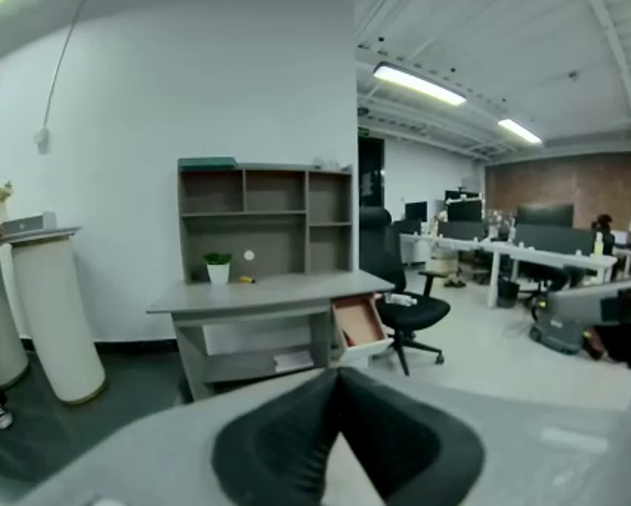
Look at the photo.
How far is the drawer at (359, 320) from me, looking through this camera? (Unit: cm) Close to 97.7 cm.
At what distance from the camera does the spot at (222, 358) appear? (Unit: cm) Approximately 110.2 cm.
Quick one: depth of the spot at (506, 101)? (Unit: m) About 2.186 m from the camera.
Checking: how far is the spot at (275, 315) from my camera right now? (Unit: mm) Close to 873 mm.
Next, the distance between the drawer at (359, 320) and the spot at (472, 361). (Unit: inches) Looks like 45.2 in.
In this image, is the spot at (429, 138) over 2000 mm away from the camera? Yes
